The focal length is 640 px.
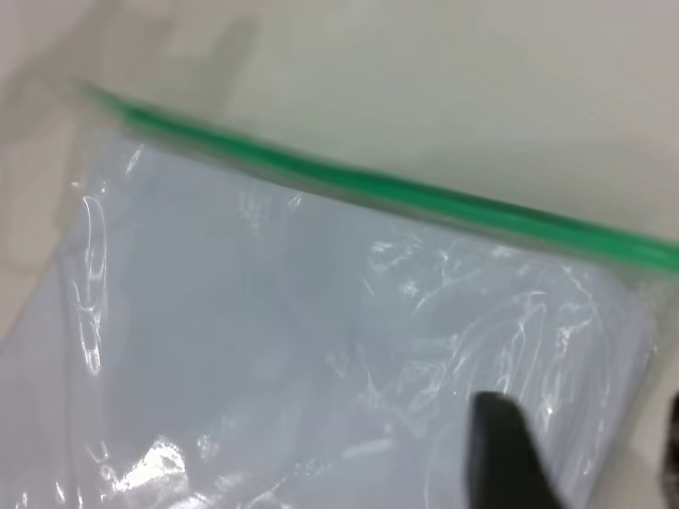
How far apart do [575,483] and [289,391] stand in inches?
4.61

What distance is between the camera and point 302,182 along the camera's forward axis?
1.034 ft

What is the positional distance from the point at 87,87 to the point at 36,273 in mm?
128

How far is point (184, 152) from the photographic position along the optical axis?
0.359 meters

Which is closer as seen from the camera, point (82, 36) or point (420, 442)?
point (420, 442)

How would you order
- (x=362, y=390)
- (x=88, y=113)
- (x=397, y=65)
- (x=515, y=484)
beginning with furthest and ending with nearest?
(x=88, y=113) > (x=397, y=65) > (x=362, y=390) > (x=515, y=484)

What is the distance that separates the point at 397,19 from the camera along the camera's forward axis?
12.54 inches

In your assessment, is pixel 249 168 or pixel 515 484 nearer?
pixel 515 484

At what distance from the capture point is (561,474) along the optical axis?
0.216 metres

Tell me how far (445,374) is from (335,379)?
47mm

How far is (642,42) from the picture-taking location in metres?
0.255

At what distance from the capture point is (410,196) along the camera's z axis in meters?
0.283

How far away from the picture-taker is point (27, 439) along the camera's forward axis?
1.118 feet

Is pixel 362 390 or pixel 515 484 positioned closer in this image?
pixel 515 484

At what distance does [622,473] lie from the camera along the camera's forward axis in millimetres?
208

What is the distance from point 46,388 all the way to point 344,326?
0.178m

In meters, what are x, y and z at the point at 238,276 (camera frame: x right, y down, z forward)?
(-0.046, 0.008, 0.310)

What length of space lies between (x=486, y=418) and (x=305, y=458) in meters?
0.163

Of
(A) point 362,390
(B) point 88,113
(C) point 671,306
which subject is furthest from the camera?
(B) point 88,113

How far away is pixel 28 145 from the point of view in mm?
435

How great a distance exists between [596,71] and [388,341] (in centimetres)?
13.6

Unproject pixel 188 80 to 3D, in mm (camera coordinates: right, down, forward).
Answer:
(-85, -106, 381)

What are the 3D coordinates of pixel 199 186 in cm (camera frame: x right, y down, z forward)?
(-7.1, -3.9, 34.3)
